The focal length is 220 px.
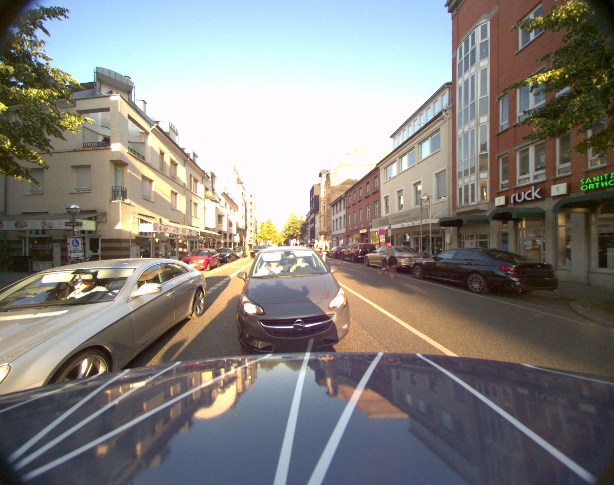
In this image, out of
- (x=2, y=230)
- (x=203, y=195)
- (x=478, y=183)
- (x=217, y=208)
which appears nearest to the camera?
(x=478, y=183)

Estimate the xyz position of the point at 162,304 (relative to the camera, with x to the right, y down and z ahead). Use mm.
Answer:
(-2283, 935, 3381)

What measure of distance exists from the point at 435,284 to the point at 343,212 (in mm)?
28470

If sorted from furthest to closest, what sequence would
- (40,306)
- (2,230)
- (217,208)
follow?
1. (217,208)
2. (2,230)
3. (40,306)

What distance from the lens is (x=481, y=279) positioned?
654cm

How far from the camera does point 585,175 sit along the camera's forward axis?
747 cm

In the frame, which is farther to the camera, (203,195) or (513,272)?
(203,195)

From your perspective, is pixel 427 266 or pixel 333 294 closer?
pixel 333 294

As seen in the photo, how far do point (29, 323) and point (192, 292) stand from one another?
2253mm

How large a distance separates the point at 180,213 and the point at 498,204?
2349 cm

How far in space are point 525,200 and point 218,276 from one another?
49.1 feet

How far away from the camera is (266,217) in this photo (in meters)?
66.3

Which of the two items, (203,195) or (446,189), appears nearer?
(446,189)

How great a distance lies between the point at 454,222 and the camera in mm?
12538

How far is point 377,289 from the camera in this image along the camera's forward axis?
25.2ft

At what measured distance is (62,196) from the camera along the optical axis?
13147mm

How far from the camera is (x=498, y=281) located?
5.98m

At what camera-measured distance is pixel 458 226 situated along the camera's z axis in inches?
497

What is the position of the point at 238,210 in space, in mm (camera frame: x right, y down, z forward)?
(-16068, -7881, 49817)

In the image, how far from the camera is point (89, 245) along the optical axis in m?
13.3

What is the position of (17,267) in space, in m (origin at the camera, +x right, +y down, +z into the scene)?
(-17.99, 1.42, 13.36)

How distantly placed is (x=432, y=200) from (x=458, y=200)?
8.89ft

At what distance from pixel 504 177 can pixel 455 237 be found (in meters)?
3.79
